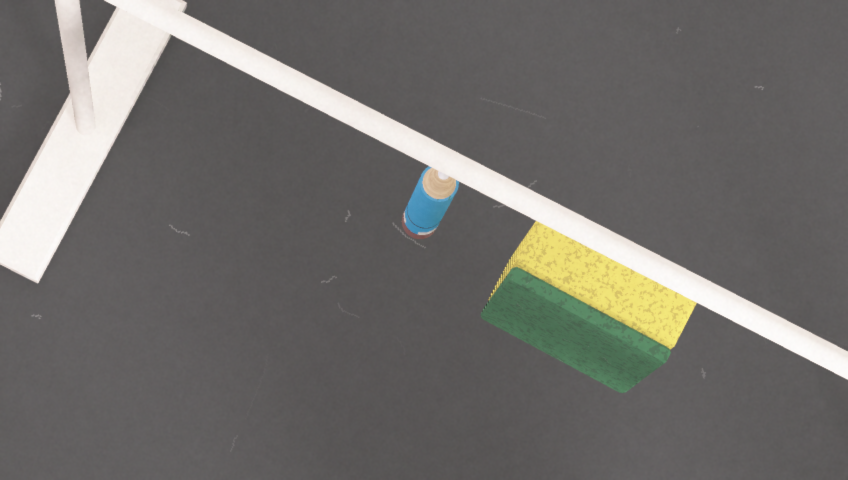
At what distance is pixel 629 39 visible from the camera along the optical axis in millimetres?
1407

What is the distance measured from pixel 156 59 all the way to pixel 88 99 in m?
0.092

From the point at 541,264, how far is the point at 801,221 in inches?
13.84

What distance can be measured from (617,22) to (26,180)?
0.313 meters

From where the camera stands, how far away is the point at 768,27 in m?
1.415

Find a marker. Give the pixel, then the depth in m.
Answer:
(428,203), 1.115 m

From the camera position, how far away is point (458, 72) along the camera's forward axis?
1.396 m

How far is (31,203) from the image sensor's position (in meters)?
1.353

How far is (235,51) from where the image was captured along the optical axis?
3.485ft

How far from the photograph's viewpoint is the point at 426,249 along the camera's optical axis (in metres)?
1.379

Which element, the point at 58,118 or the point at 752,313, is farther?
the point at 58,118

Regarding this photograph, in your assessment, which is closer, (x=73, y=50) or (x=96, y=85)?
(x=73, y=50)

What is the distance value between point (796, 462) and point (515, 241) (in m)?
0.180

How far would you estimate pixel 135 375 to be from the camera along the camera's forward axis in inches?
53.35

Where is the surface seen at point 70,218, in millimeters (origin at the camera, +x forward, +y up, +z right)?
(1355, 11, -175)

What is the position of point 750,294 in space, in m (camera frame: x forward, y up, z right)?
(1.390, -0.028, 0.166)

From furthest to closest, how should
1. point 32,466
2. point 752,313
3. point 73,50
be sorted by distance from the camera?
point 32,466
point 73,50
point 752,313

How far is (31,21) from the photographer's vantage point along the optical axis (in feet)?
4.529
